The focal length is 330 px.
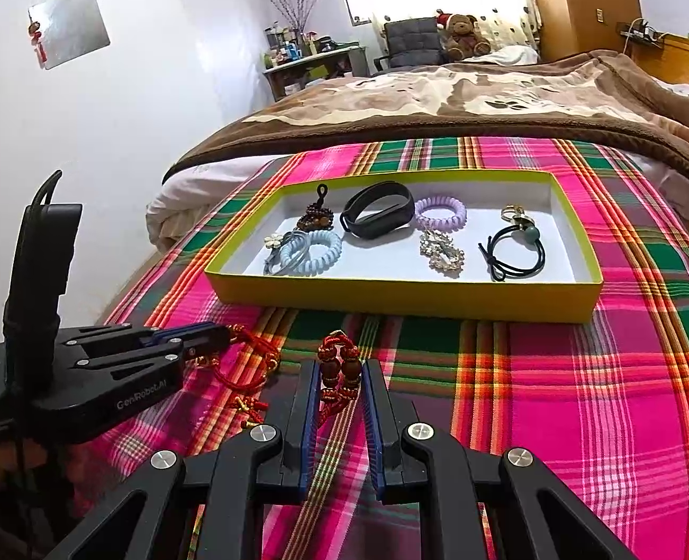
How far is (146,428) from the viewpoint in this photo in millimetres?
176

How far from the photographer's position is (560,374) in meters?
0.144

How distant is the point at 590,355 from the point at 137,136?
1.782 m

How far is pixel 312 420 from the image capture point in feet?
0.280

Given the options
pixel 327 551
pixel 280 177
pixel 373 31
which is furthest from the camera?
pixel 373 31

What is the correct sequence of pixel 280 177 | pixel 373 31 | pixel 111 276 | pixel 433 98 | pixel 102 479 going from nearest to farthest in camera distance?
pixel 102 479
pixel 280 177
pixel 433 98
pixel 111 276
pixel 373 31

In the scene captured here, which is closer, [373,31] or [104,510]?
[104,510]

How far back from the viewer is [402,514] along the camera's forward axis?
0.115 metres

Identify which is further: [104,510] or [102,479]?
[102,479]

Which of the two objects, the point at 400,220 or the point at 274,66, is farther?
the point at 274,66

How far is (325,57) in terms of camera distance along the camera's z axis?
215.9 cm

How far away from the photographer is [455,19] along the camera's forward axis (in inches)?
69.26

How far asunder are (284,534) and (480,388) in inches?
4.84

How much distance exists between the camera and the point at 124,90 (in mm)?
1121

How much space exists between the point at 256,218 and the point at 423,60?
92.65 inches

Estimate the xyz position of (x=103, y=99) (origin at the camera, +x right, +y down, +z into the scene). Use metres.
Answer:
(-1.112, -0.854, 1.028)

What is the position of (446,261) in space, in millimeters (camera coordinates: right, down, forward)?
(74, -13, 229)

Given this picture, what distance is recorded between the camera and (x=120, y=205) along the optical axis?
4.043ft

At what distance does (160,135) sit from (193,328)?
1.678 m

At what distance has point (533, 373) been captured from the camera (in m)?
0.151

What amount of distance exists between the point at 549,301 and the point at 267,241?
8.89 inches

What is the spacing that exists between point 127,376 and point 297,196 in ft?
0.858

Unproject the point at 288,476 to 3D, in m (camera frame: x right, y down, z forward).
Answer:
(-0.013, 0.046, 0.065)
